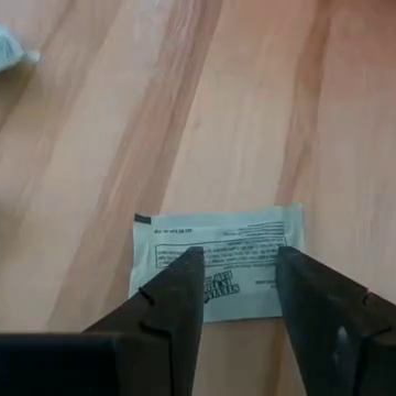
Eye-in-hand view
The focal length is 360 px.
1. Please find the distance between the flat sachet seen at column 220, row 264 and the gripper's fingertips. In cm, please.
1.1
